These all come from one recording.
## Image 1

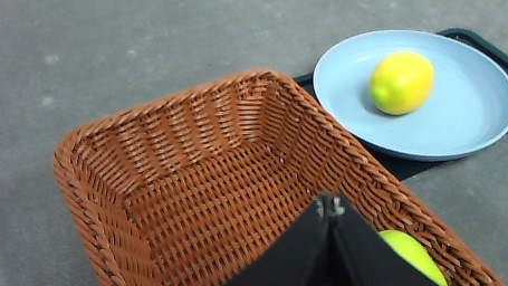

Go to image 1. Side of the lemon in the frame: right.
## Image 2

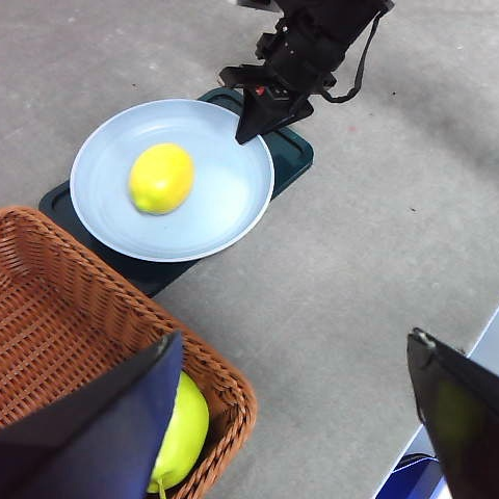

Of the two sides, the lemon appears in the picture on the left.
